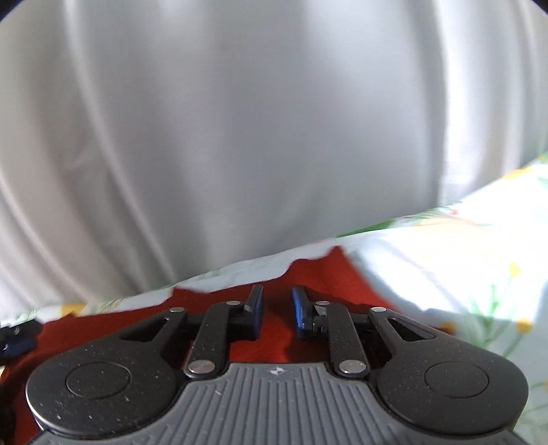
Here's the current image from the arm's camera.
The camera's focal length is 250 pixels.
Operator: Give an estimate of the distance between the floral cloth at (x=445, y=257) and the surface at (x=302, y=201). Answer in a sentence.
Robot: The segment joining the floral cloth at (x=445, y=257) and the surface at (x=302, y=201) has a length of 14.7 centimetres.
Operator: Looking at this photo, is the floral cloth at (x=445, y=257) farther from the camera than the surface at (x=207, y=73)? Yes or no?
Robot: No
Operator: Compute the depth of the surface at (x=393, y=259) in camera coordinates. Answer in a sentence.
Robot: Seen from the camera, the surface at (x=393, y=259) lies at a depth of 16.6 centimetres.
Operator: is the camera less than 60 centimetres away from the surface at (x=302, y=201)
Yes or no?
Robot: Yes
